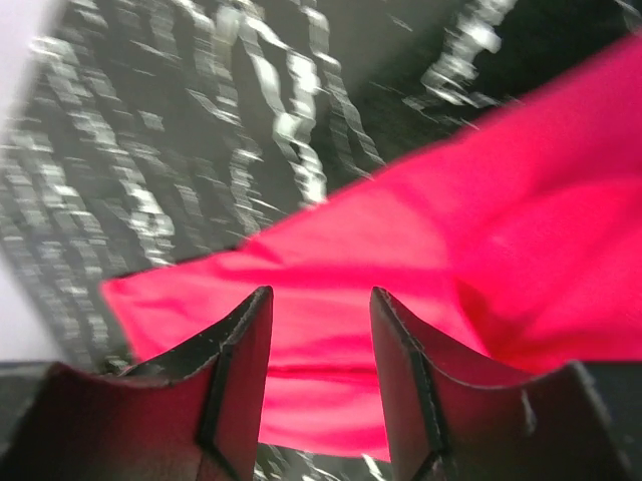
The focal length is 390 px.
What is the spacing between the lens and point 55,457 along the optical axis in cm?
3.6

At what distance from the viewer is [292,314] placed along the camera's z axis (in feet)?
0.981

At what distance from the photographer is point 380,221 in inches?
9.06

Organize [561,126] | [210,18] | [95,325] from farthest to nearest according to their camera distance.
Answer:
[95,325]
[210,18]
[561,126]

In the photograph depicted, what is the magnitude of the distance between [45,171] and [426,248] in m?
0.468

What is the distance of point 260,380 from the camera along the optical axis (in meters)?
0.119

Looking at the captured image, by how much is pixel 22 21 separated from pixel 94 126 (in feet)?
0.339

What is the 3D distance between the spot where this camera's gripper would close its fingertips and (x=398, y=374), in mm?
60

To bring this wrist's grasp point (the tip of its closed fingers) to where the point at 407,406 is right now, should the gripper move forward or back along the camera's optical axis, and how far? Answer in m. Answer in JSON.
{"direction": "back", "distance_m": 0.064}

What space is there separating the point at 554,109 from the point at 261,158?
177 mm

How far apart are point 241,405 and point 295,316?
0.205 metres

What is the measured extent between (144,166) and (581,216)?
0.332 metres

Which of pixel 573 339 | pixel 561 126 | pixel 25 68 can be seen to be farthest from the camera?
pixel 25 68

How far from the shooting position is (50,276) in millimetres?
589

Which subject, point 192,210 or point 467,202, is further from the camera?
point 192,210

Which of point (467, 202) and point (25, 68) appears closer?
point (467, 202)

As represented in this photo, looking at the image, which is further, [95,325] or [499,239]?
[95,325]

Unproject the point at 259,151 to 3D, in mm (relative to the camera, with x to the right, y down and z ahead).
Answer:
(-45, -64, 269)

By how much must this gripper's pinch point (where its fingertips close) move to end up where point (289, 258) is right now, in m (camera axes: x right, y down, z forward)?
(-0.023, -0.010, 0.131)

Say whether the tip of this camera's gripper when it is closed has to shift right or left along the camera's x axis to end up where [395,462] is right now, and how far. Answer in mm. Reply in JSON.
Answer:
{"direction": "right", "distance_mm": 20}

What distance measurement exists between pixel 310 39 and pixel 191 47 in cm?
10.0

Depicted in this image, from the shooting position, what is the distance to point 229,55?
0.253 meters

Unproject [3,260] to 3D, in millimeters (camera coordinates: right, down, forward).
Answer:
(-569, 27, 687)

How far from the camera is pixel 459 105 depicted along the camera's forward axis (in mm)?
189

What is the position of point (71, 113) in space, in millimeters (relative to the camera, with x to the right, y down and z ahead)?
(-250, -129, 383)

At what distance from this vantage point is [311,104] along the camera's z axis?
9.19 inches

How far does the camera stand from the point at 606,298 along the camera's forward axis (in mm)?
171
